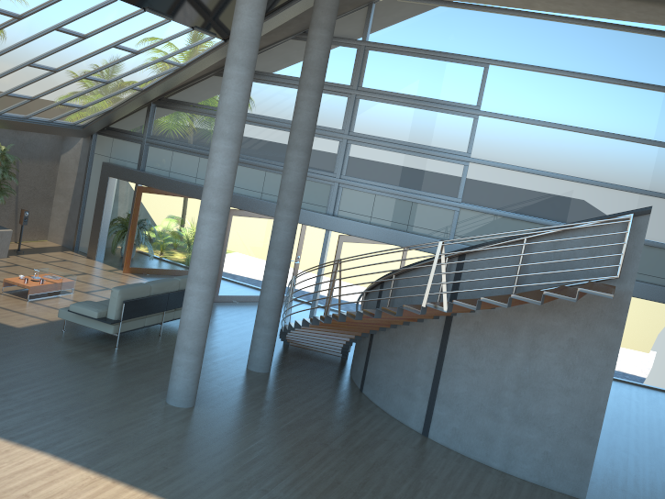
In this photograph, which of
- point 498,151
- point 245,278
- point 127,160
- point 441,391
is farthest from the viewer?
point 127,160

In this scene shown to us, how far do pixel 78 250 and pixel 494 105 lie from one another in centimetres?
1052

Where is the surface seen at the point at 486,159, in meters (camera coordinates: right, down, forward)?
(2.90, -1.70, 15.32)

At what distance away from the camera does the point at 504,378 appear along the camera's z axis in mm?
10423

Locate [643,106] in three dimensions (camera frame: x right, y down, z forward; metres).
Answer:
(5.59, -2.57, 14.64)

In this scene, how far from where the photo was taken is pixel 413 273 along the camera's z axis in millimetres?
11649

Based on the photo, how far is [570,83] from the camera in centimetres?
1485

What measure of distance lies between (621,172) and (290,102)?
21.5ft

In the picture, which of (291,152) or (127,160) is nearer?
(291,152)

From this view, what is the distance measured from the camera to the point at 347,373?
13.5 meters

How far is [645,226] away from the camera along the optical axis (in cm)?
961

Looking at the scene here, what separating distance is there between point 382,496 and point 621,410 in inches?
286

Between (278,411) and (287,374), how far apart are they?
177cm

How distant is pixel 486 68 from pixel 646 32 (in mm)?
2832

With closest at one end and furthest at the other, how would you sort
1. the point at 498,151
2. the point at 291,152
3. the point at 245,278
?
the point at 291,152
the point at 498,151
the point at 245,278

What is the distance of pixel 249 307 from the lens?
17026 millimetres

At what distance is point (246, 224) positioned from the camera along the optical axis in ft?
55.9

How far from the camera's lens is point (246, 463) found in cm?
913

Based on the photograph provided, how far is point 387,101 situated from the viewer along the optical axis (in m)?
15.8

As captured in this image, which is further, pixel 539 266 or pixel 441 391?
pixel 441 391

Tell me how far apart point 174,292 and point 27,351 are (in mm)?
2864

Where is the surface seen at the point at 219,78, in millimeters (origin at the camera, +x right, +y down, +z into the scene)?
(-2423, -3673, 17293)
